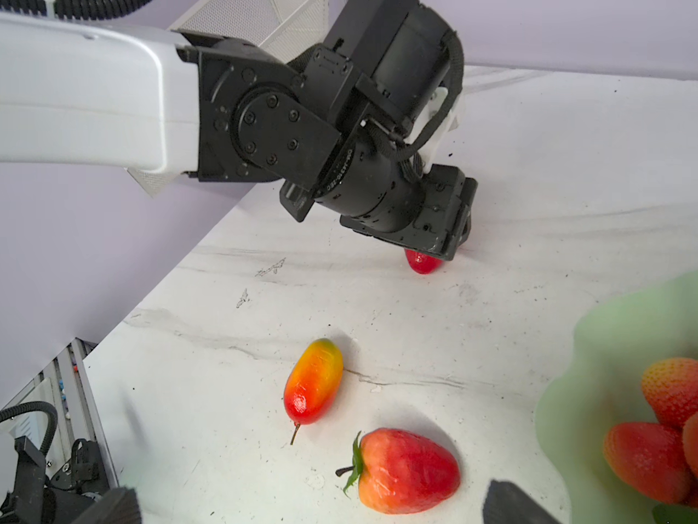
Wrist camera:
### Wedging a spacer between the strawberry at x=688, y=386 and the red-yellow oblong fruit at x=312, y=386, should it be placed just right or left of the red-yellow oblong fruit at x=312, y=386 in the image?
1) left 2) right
2

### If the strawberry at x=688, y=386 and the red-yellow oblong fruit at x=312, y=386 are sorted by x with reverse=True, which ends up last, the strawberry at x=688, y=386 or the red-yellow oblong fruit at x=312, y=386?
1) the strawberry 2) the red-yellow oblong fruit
2

